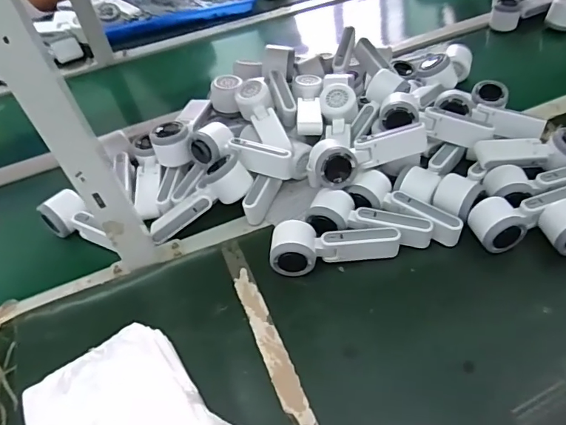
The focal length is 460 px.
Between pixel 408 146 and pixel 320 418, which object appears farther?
pixel 408 146

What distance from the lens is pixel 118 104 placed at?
113.6cm

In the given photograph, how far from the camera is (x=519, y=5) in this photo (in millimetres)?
964

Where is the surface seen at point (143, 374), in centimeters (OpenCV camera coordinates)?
(-14.8, 17.2, 50.3)

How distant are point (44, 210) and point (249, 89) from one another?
363 millimetres

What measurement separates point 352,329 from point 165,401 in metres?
0.221

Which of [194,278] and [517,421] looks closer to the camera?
[517,421]

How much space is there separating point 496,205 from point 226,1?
94.3 cm

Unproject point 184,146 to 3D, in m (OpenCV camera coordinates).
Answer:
(-0.150, -0.101, 0.721)

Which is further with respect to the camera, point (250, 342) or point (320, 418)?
point (250, 342)

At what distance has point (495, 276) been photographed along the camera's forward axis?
0.576 m

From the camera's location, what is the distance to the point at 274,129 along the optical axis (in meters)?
0.716

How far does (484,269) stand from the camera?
1.921ft

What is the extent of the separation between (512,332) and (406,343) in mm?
124

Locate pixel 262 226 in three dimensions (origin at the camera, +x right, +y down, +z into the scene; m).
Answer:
(-0.030, 0.021, 0.676)

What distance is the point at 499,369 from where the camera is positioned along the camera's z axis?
49.0cm

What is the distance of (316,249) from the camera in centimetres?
59.0

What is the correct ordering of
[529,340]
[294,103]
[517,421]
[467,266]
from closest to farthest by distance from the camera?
[517,421] < [529,340] < [467,266] < [294,103]

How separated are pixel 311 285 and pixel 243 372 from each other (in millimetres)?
136

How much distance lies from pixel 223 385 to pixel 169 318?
11.4cm

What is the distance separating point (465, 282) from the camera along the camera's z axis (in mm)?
577

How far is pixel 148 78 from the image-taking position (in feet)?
4.343

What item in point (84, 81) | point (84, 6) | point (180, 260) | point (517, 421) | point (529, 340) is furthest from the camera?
point (84, 81)
